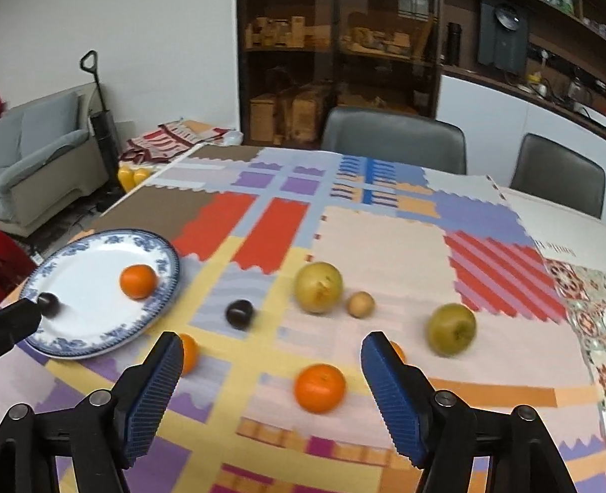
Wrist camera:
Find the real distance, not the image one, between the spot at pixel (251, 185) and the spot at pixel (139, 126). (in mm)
1657 mm

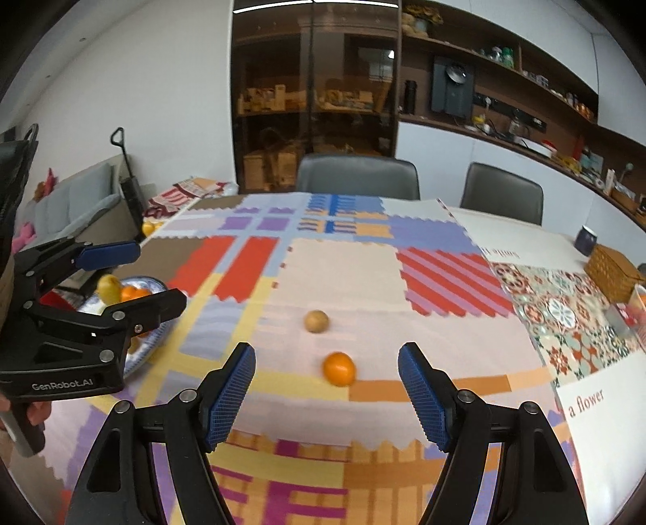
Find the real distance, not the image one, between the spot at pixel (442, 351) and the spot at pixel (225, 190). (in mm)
1332 mm

